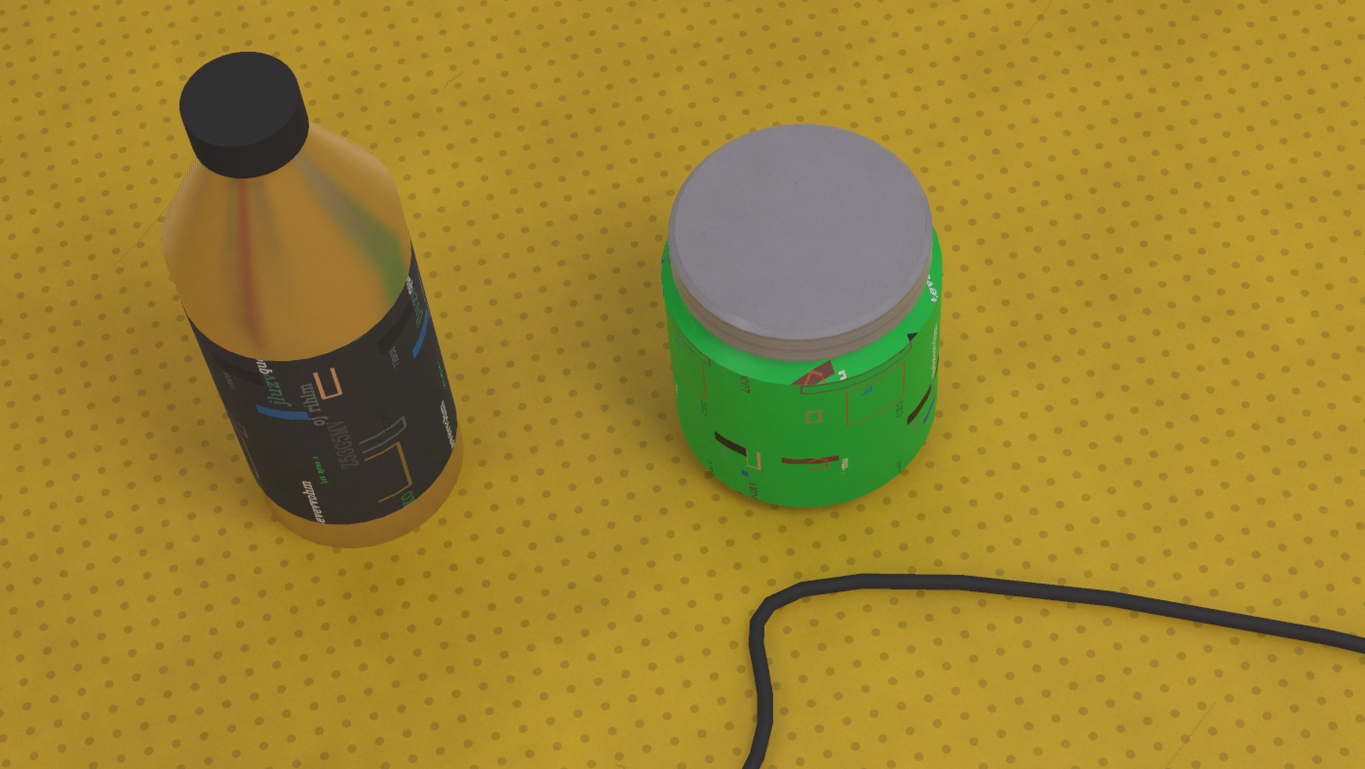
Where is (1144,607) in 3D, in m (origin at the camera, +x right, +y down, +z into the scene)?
(0.133, 0.064, 0.725)

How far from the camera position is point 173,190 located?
83.2cm

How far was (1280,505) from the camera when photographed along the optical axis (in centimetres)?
74.4

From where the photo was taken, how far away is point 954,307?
31.04 inches

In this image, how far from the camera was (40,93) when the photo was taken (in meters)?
0.857

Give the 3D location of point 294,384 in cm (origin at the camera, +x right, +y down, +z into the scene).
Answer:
(-10.4, 0.0, 67.7)

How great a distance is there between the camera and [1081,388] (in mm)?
770

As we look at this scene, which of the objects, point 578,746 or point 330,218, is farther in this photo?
point 578,746

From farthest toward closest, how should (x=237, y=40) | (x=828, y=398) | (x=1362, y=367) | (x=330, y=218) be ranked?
(x=237, y=40), (x=1362, y=367), (x=828, y=398), (x=330, y=218)

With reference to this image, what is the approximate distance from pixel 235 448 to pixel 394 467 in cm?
7.5

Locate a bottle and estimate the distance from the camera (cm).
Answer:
(309, 310), 65.2 cm

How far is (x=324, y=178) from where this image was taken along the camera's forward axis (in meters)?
0.643

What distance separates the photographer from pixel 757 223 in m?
0.694

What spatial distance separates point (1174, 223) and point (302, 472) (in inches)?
11.31

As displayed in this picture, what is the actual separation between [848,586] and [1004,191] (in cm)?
15.3

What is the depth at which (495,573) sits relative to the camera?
749mm

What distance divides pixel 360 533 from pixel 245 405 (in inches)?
2.75

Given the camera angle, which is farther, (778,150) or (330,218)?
(778,150)
